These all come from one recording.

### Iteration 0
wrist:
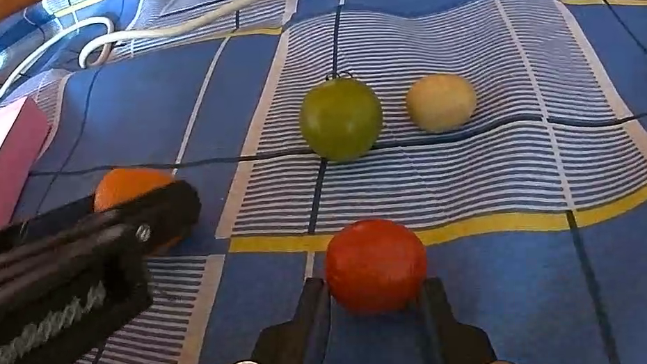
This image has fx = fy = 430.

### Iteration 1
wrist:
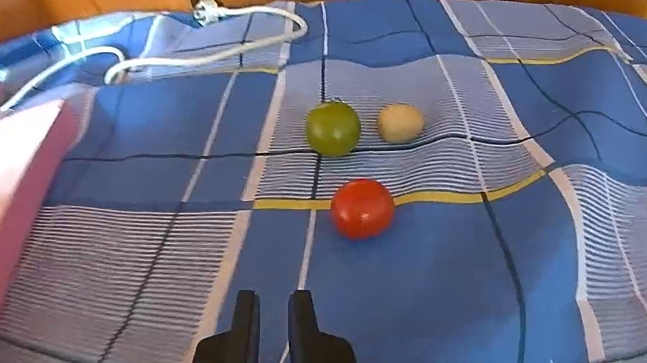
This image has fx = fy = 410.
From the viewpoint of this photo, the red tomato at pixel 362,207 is 7.3 inches away.
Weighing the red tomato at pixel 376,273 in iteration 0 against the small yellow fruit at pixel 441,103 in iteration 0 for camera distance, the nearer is the red tomato.
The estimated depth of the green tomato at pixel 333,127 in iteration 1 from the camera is 9.1 inches.
